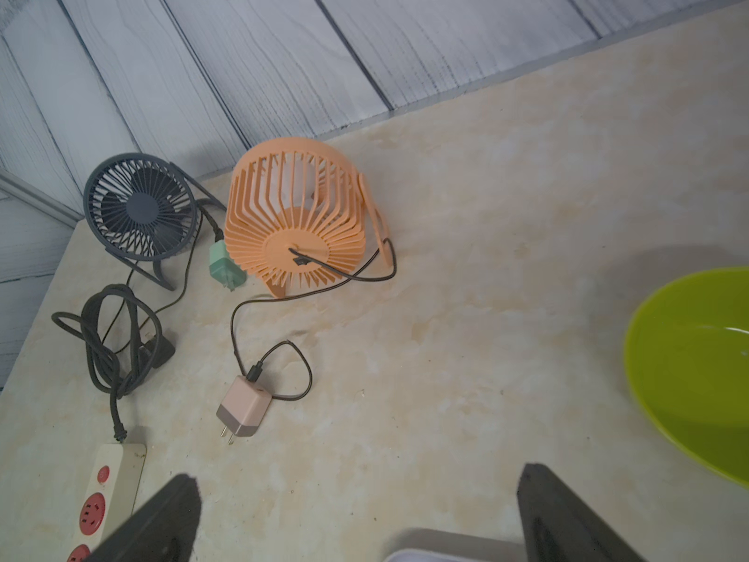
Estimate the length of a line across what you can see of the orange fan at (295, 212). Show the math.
Real size ≈ 13.2 cm
Edge pixels: (224, 233), (369, 191)
Apparent size = √((369 - 224)² + (233 - 191)²) = 151 px
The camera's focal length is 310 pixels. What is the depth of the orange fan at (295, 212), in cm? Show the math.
Distance = focal length × real size / apparent size = 310 × 13.2 / 151 = 27.1 cm
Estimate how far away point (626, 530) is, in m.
0.194
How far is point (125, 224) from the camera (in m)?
0.406
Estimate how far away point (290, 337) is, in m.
0.348
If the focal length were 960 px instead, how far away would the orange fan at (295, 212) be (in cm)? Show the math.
Distance = focal length × real size / apparent size = 960 × 13.2 / 151 = 83.9 cm
